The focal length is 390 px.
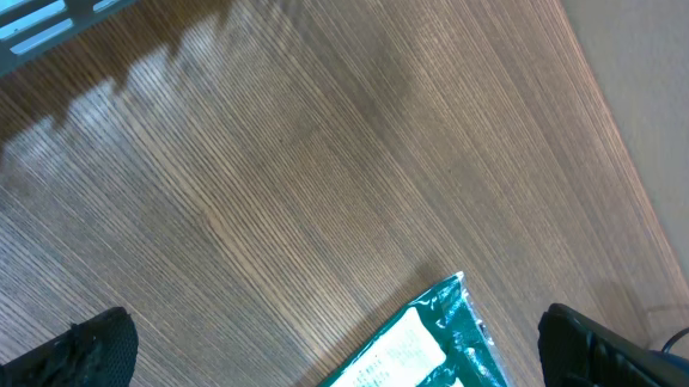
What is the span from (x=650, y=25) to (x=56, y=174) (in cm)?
46.7

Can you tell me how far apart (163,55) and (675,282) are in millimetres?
573

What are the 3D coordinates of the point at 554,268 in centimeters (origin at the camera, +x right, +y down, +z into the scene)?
(19.8, 7.1, 36.8)

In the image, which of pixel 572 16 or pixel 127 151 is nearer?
pixel 127 151

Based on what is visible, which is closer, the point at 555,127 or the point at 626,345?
the point at 626,345

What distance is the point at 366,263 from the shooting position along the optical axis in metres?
0.283

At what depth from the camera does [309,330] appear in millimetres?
264

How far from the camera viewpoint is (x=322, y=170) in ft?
0.878

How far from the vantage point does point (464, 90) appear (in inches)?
12.63

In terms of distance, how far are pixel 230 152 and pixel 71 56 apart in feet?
0.320

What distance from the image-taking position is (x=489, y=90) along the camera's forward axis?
33.2cm

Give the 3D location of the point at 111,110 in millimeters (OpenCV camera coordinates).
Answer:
(-130, -47, 214)

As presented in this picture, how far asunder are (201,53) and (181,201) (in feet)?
0.298

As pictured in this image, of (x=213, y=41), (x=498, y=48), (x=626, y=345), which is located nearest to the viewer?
(x=626, y=345)

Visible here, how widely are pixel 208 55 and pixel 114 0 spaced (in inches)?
2.67

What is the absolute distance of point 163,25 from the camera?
22.5 centimetres

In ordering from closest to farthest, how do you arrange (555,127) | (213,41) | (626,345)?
1. (626,345)
2. (213,41)
3. (555,127)

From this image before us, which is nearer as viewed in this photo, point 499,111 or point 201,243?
point 201,243

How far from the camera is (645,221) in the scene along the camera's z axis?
0.429 meters

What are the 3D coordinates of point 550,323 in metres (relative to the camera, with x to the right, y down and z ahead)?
(0.048, 0.030, 0.090)

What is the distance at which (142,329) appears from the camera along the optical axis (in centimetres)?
22.1

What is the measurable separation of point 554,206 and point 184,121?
328 mm

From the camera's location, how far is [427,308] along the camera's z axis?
0.966ft
